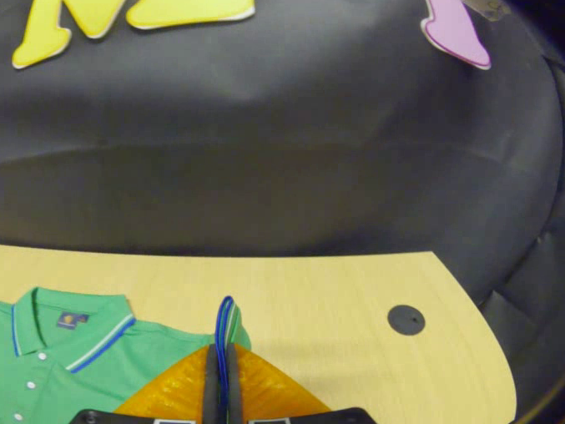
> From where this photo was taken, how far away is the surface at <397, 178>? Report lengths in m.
About 0.349 m.
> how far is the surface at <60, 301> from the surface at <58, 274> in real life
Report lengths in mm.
About 76 mm.
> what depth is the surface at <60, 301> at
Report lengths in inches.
About 9.0 in.
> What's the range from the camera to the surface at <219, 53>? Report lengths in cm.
About 24.4 cm.
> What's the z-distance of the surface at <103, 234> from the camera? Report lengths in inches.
About 13.3 in.
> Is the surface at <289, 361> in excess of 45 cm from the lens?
No.
